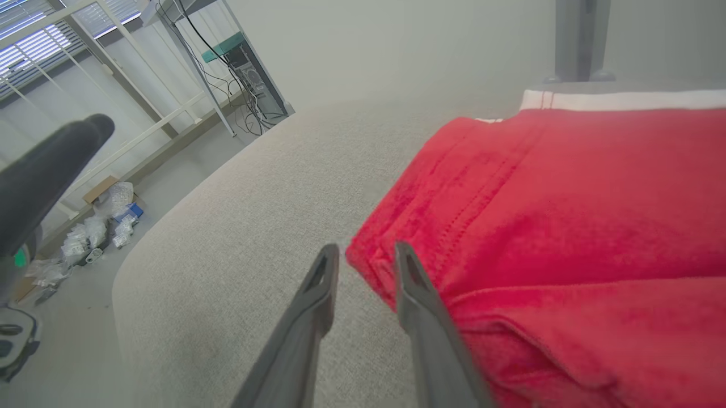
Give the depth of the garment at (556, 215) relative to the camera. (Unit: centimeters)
10 cm.

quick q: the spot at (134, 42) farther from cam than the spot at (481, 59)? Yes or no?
Yes.

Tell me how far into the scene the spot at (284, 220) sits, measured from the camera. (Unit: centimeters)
27 cm.

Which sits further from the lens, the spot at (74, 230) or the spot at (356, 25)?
The spot at (74, 230).

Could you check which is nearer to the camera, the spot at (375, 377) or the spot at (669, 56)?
The spot at (375, 377).

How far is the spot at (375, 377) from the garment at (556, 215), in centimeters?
11 cm.

